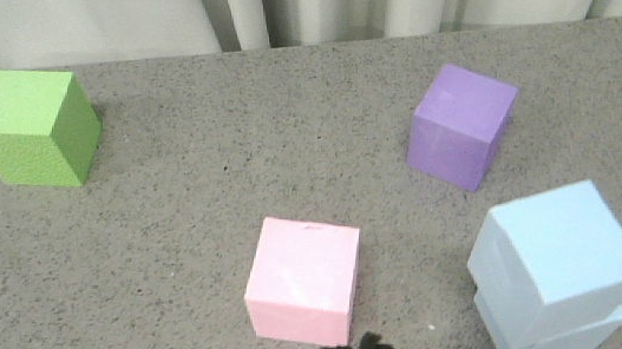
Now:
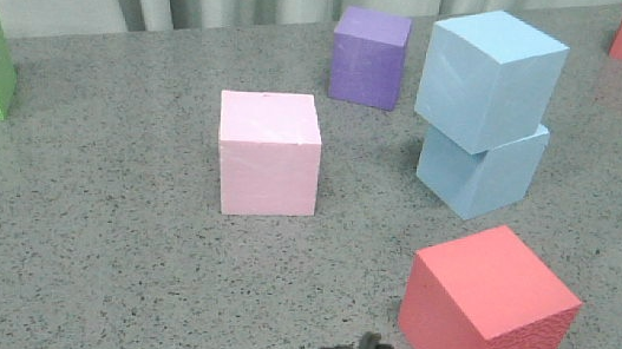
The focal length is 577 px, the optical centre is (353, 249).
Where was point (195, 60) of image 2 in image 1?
[277, 101]
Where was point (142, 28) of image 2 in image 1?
[233, 43]
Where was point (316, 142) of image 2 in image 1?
[342, 306]
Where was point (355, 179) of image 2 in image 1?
[404, 300]
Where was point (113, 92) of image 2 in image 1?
[188, 149]
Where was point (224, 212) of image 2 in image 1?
[258, 335]
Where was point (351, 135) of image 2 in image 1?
[416, 229]
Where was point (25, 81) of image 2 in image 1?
[109, 129]
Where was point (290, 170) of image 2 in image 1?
[318, 323]
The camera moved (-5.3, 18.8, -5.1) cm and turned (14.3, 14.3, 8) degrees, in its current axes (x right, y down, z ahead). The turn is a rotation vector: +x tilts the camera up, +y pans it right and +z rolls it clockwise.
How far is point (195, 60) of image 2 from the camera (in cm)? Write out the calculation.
In image 1: (277, 101)
Lens distortion: small
With the camera's turn undone = (277, 101) rotated by (-14.3, -14.3, -8) degrees = (116, 266)
Disparity in y = 266 - 60 = 206 px
Pixels from centre = 266 - 249 = 17 px
Depth = (focal length * move down - pixels from centre * move ahead) / disparity = (577 * 18.8 - 17 * (-5.1)) / 206 = (10847.6 - (-86.7)) / 206 = 10934.3 / 206 = 53.1 cm
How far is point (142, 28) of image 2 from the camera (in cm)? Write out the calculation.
In image 1: (233, 43)
Lens distortion: small
With the camera's turn undone = (233, 43) rotated by (-14.3, -14.3, -8) degrees = (63, 213)
Disparity in y = 213 - 28 = 185 px
Pixels from centre = 213 - 249 = -36 px
Depth = (focal length * move down - pixels from centre * move ahead) / disparity = (577 * 18.8 - (-36) * (-5.1)) / 185 = (10847.6 - 183.6) / 185 = 10664 / 185 = 57.6 cm
